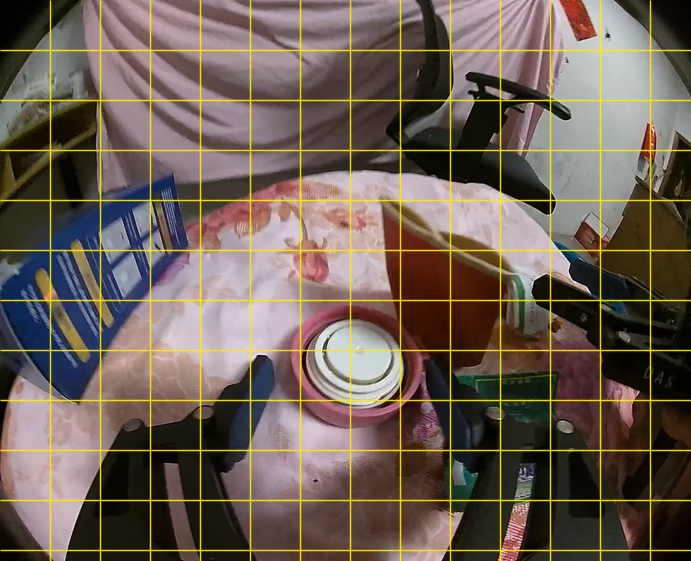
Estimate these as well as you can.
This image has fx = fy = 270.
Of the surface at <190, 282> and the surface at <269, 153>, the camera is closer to the surface at <190, 282>.
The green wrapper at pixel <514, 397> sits 10.8 centimeters from the camera.
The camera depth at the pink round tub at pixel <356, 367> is 10.2 centimeters.
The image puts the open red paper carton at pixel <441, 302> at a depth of 10.5 centimeters.
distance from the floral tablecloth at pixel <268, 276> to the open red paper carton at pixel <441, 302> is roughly 10.2 centimeters
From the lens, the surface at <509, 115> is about 82.4 centimeters away.
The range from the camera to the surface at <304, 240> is 18.7 centimeters.
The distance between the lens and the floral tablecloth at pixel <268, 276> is 15.7 centimeters.
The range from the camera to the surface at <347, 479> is 8.7 centimeters.
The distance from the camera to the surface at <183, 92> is 55.5 centimeters.
